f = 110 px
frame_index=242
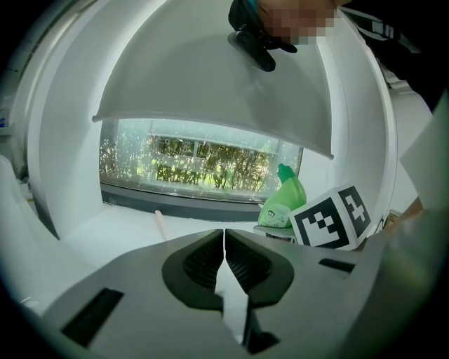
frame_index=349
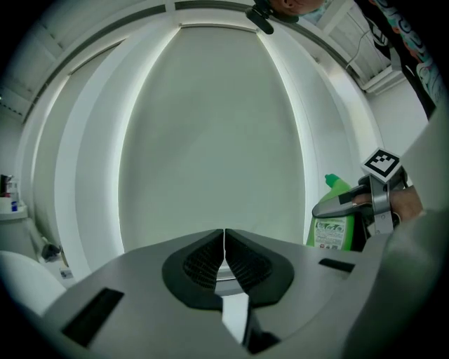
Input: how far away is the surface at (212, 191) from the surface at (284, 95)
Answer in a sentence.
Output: The distance is about 645 mm.
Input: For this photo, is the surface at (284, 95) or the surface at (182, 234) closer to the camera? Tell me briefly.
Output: Looks like the surface at (182, 234).
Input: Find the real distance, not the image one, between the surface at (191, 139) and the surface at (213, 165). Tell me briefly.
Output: Approximately 130 mm.
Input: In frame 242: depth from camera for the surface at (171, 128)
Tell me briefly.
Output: 403 mm, roughly.
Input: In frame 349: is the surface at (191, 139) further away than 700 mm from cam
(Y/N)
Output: N.
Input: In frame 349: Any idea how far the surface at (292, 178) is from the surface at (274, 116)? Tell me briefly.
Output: Best guess: 299 mm.
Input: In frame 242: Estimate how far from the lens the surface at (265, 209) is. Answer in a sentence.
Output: The surface at (265, 209) sits about 177 mm away.
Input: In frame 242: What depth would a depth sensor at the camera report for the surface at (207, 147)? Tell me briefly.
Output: 438 mm, roughly.
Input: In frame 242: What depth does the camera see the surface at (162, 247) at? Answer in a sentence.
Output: I'd estimate 63 mm.
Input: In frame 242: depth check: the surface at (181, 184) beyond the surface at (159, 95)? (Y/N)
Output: Y.
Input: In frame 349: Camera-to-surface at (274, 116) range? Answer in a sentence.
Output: That's 427 mm.
